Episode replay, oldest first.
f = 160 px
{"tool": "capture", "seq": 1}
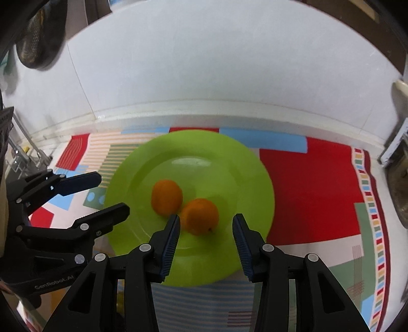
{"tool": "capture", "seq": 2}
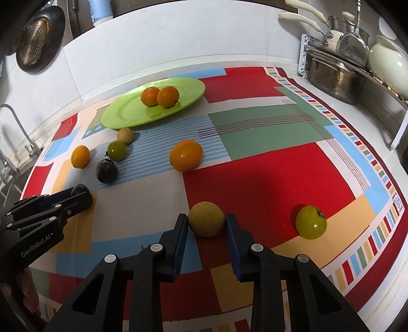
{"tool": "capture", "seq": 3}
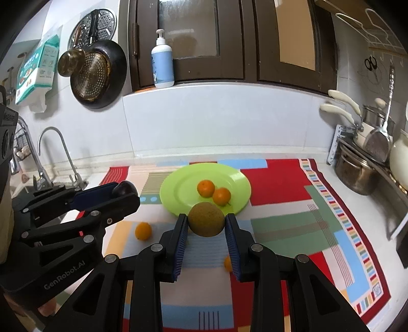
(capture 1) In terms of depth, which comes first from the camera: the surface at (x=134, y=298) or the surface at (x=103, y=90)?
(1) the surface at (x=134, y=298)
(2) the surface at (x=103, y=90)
(1)

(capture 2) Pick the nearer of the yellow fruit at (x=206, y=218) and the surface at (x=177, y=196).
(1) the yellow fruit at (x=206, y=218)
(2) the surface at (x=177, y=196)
(1)

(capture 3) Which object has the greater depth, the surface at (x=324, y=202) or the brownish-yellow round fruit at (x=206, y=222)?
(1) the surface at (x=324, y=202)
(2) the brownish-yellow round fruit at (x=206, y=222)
(1)

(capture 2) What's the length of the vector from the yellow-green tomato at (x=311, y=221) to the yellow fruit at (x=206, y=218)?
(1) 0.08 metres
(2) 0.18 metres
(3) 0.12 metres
(1)

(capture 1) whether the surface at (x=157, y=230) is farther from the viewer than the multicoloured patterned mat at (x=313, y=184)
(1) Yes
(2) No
(2)

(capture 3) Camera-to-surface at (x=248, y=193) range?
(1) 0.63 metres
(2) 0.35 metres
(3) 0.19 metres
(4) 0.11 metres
(2)

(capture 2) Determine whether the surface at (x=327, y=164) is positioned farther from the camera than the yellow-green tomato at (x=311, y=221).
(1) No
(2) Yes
(2)

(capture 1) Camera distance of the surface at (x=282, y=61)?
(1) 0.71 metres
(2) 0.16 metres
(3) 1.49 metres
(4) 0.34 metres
(2)

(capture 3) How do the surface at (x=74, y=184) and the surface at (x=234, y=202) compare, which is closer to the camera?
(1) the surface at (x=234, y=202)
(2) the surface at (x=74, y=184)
(1)

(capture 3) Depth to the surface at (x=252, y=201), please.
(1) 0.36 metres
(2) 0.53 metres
(1)

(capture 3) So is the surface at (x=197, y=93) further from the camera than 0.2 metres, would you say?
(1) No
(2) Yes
(2)

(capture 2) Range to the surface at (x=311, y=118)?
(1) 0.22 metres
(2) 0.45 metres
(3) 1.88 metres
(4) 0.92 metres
(1)

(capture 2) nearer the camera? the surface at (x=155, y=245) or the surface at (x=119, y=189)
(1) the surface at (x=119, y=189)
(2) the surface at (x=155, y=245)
(2)

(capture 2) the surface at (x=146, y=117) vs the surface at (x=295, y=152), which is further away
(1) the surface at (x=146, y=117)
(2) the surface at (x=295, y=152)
(1)

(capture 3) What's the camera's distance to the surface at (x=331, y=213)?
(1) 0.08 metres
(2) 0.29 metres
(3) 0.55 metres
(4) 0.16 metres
(2)

